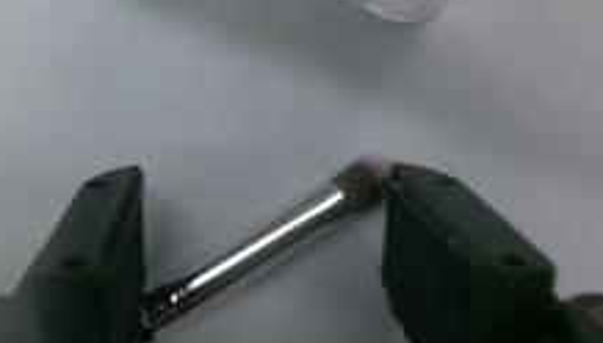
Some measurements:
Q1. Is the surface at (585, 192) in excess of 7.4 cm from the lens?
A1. Yes

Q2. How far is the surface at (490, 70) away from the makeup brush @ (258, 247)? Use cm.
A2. About 5.4 cm, straight-line.

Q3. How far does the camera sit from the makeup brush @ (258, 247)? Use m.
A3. Maybe 0.109 m.

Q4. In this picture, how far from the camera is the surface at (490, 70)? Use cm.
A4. I'd say 11.7 cm.

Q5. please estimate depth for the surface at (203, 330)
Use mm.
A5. Depth: 107 mm.

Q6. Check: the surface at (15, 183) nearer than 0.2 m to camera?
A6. Yes

